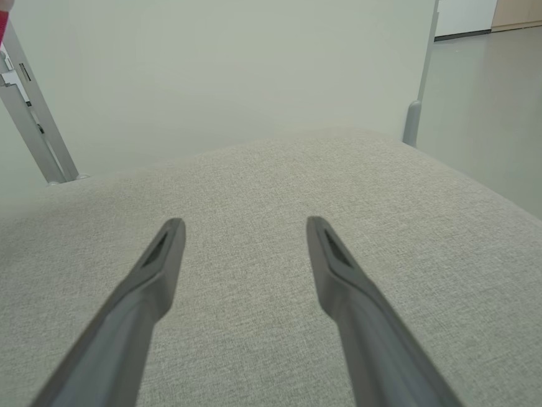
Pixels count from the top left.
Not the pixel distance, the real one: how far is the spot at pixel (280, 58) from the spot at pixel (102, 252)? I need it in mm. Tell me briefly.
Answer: approx 615 mm
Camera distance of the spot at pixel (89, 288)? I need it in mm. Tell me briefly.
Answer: It's about 230 mm away.
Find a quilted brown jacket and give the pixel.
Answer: This photo doesn't show any quilted brown jacket.
